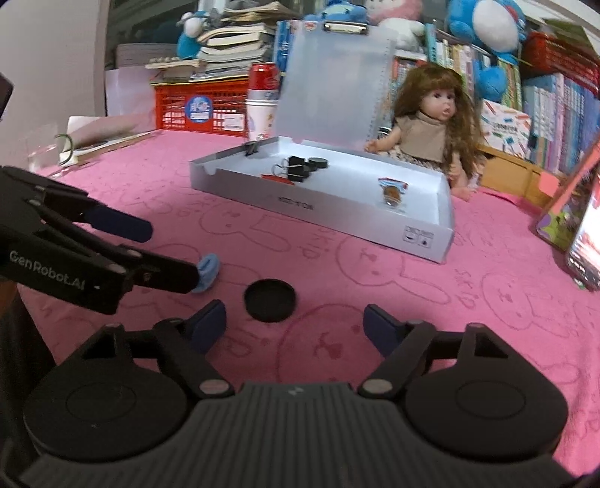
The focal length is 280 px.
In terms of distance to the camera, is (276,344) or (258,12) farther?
(258,12)

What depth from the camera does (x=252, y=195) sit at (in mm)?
288

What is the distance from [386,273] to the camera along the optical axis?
21.5cm

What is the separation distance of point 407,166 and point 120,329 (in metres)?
0.433

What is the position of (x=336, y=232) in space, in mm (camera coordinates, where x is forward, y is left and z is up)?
(261, -37, 6)

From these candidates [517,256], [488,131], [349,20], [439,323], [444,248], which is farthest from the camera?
[349,20]

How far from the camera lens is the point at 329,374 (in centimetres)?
13.5

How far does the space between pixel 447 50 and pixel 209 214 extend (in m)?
0.590

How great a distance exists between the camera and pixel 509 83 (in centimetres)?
39.9

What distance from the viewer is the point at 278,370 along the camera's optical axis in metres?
0.135

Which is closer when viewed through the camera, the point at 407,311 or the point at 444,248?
the point at 407,311

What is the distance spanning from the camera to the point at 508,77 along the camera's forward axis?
15.45 inches

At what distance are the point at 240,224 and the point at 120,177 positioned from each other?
250mm

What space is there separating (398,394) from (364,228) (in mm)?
204

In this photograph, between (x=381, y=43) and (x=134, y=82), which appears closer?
(x=381, y=43)

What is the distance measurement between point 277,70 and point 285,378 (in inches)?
21.86

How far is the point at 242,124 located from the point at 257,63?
0.563ft

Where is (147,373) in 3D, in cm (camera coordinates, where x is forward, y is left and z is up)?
(5.5, 3.6, -3.3)

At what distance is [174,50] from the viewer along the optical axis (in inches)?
27.11

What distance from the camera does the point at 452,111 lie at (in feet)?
1.279

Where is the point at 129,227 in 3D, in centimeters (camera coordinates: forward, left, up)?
(19.2, 13.2, 0.9)

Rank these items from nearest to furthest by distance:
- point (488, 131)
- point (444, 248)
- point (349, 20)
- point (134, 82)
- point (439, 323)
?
point (439, 323)
point (444, 248)
point (488, 131)
point (349, 20)
point (134, 82)

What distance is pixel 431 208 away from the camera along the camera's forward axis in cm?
33.7
